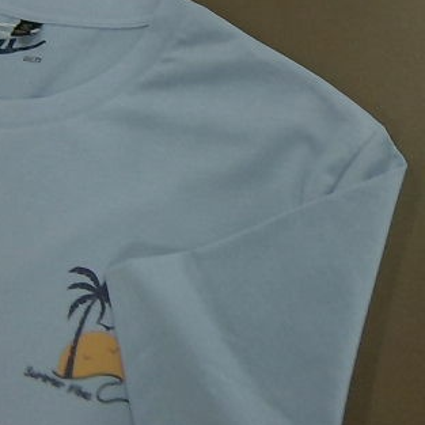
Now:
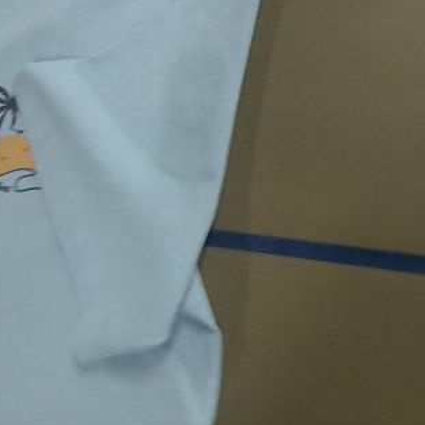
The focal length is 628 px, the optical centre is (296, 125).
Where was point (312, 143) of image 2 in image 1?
out of view
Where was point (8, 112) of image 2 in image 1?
[96, 301]
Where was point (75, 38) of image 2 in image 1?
[181, 227]
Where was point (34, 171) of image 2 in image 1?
[121, 379]
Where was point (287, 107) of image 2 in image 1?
[416, 348]
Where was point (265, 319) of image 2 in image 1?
out of view
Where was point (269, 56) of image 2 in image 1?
[398, 283]
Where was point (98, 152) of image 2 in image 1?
[202, 373]
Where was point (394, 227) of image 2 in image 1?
out of view
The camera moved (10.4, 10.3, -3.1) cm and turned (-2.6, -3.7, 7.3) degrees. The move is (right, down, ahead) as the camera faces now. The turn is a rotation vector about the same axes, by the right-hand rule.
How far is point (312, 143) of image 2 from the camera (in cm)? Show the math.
Match in image 1: out of view, so can't triangulate
Depth by eye ≈ 35.6 cm
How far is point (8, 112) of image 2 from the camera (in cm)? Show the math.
Match in image 1: (96, 301)
Lens distortion: small
Corrected for the turn = (96, 301) rotated by (2.6, 3.7, -7.3) degrees = (163, 289)
Parallax in y = 289 - 112 = 177 px
Pixels from centre = 289 - 125 = 164 px
Depth = (focal length * move down - pixels from centre * move ahead) / parallax = (628 * 10.3 - 164 * (-3.1)) / 177 = (6468.4 - (-508.4)) / 177 = 6976.8 / 177 = 39.4 cm
